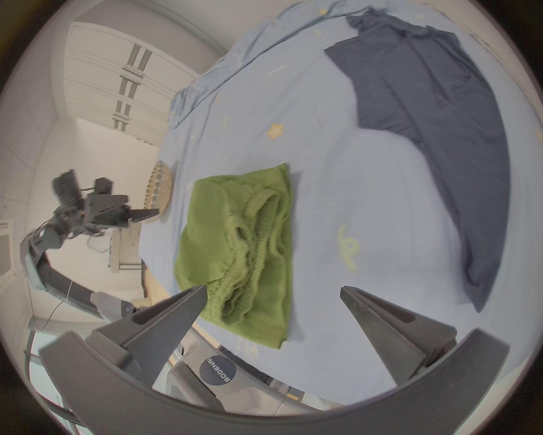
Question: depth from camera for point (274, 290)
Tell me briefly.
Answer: 19.0 centimeters, roughly.

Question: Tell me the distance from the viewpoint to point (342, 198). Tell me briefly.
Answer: Around 16.7 centimeters.

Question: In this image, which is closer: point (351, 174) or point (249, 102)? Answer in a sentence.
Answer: Point (351, 174) is in front.

